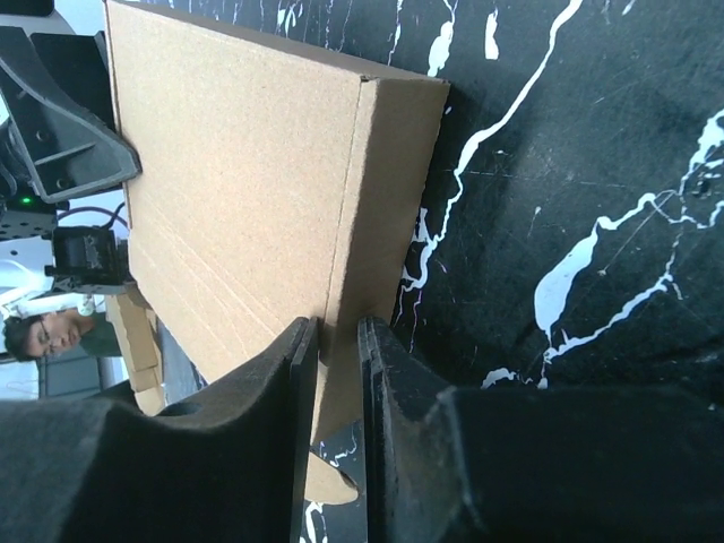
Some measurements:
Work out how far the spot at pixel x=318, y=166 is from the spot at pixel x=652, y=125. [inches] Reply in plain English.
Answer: The spot at pixel x=652, y=125 lies at a distance from the spot at pixel x=318, y=166 of about 3.2 inches.
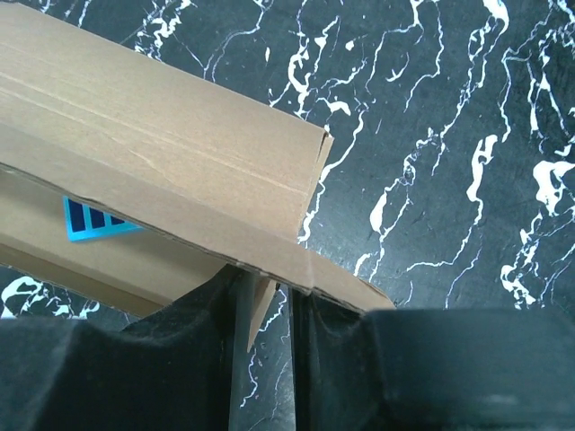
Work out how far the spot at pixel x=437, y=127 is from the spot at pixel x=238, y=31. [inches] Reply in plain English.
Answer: The spot at pixel x=238, y=31 lies at a distance from the spot at pixel x=437, y=127 of about 6.1 inches.
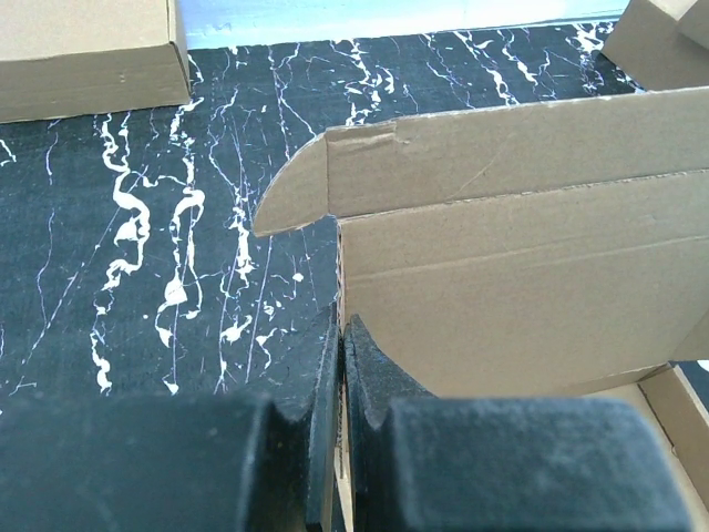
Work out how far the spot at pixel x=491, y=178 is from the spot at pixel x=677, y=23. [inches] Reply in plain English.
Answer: The spot at pixel x=677, y=23 lies at a distance from the spot at pixel x=491, y=178 of about 15.1 inches.
